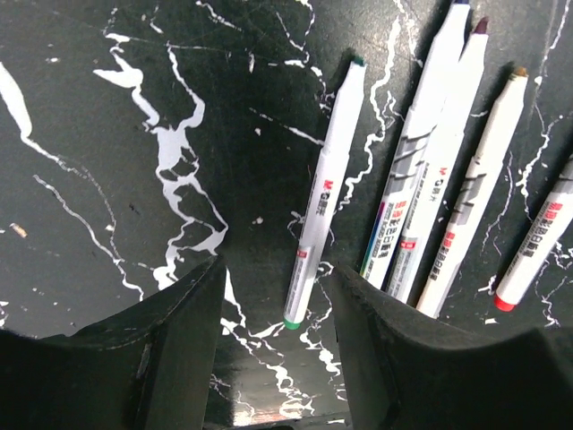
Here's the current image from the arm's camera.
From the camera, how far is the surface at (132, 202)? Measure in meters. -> 0.135 m
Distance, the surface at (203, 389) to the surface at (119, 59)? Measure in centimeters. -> 10.4 cm
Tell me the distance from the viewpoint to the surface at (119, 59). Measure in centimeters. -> 10.1 cm
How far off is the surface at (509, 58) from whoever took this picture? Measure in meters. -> 0.105 m
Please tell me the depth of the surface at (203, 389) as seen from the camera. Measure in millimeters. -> 112 mm
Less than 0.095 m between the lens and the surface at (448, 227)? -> nope
